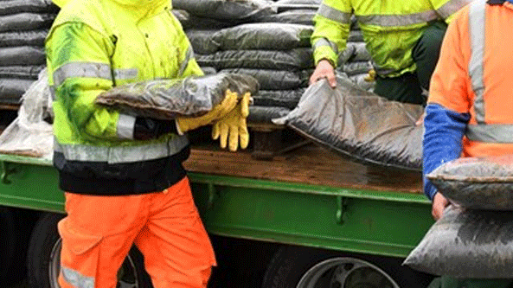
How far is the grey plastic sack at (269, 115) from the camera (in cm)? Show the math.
Opposite edges: (249, 109), (290, 111)
Real size: about 23.0 cm
Size in the image = sqrt((290 - 249)^2 + (111 - 109)^2) = 41 px
Focal length: about 730 px
Distance = focal length * real size / size in the image = 730 * 23.0 / 41 = 409.5 cm
